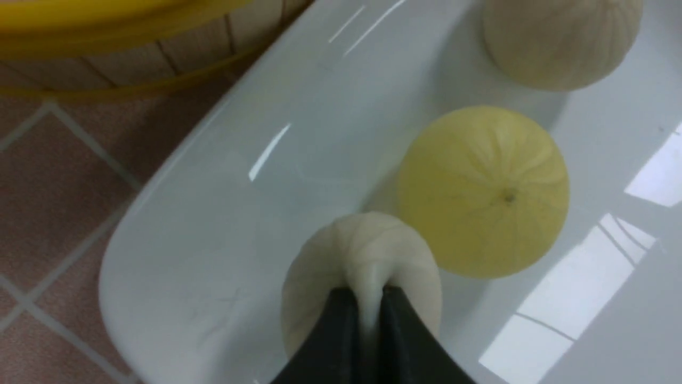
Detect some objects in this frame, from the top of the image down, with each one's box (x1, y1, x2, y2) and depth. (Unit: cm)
1. yellow wooden basket: [0, 0, 310, 99]; 10.2 cm
2. white tray: [100, 0, 682, 384]; 16.2 cm
3. yellow round pumpkin: [398, 106, 570, 278]; 13.8 cm

